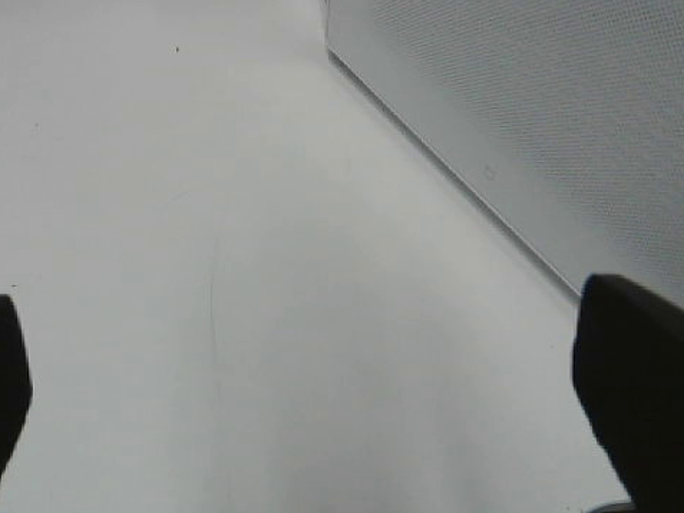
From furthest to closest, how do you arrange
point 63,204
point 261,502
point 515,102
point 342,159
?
point 342,159 > point 63,204 > point 515,102 > point 261,502

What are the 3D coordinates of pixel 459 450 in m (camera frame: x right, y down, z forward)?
(0.057, 0.094, 0.358)

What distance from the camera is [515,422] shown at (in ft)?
1.211

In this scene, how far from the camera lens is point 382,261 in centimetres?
42.4

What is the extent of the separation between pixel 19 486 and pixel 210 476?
0.290 feet

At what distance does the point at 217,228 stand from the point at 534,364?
0.651 ft

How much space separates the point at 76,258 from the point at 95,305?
0.038 meters

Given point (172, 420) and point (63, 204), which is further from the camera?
point (63, 204)

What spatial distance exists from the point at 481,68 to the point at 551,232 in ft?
0.340

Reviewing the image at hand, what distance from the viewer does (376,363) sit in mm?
383

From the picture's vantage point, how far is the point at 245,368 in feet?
1.238

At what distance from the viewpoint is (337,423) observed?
0.363 m

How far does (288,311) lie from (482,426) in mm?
118

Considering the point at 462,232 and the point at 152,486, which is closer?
the point at 152,486

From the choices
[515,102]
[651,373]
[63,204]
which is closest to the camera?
[651,373]

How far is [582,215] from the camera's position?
383 millimetres

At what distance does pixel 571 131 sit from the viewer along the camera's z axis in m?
0.361

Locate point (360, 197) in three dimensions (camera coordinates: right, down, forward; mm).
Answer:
(12, -38, 453)

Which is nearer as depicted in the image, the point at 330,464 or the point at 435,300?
the point at 330,464

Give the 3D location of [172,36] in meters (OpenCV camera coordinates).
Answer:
(-0.134, -0.175, 0.547)

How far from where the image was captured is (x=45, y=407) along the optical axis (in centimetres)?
35.8

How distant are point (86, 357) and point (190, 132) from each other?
179 millimetres

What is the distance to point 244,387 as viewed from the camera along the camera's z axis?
0.371 m
